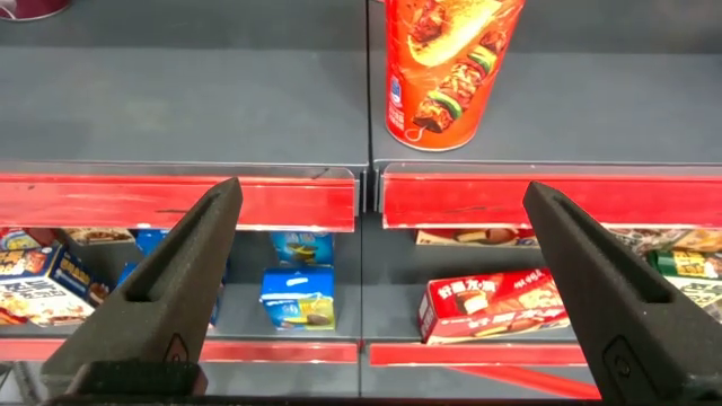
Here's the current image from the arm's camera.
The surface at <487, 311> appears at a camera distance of 48 centimetres.
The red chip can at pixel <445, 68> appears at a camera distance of 20 centimetres.
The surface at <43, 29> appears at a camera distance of 35 centimetres.
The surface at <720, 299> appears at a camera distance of 48 centimetres.
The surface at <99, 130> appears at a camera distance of 27 centimetres.
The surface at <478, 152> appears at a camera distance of 24 centimetres.
